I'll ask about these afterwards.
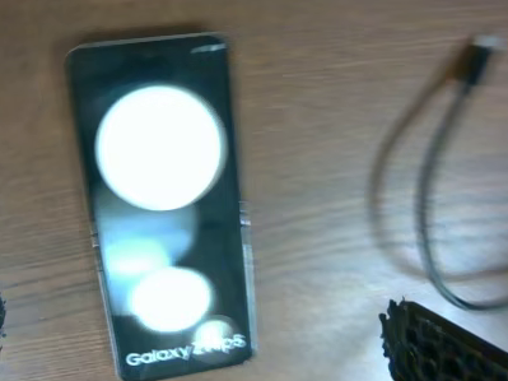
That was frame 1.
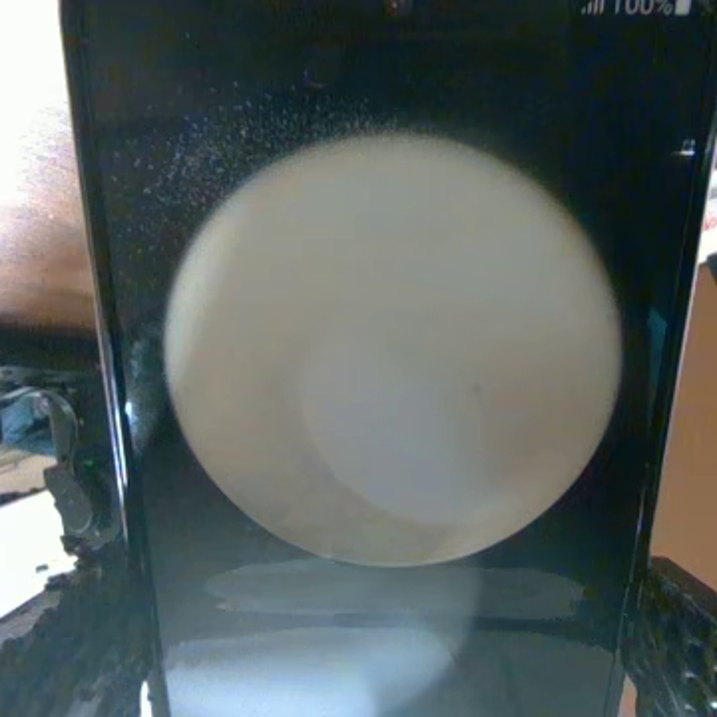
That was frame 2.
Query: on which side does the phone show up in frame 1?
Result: left
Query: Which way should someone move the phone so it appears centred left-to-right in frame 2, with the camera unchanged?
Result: left
